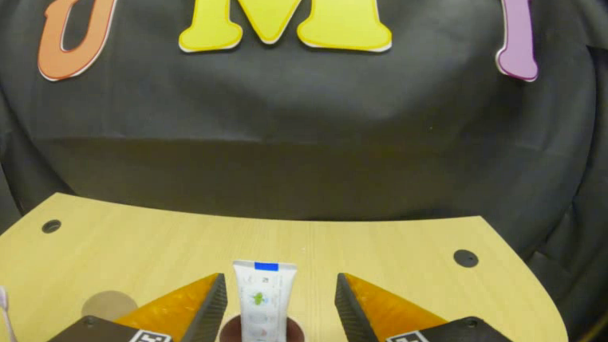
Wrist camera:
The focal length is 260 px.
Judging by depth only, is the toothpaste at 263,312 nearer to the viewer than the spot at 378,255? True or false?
true
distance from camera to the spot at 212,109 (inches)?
16.5
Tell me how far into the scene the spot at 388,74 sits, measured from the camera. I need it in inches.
15.3
